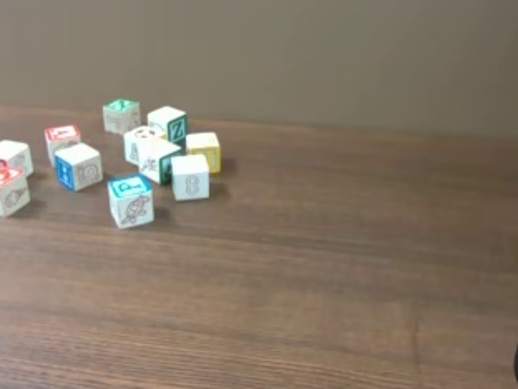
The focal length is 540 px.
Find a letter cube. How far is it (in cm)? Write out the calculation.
Location: (131, 196)
Edge pixels: (127, 178), (136, 225)
Size in the image = sqrt((136 - 127)**2 + (225 - 178)**2) = 48 px
True size ~ 3.9 cm
Depth = focal length * true size / size in the image = 540 * 3.9 / 48 = 43.9 cm
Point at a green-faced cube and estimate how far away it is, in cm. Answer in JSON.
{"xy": [168, 118], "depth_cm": 55.2}
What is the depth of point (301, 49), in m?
0.61
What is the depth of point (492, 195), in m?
0.50
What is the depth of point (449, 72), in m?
0.60
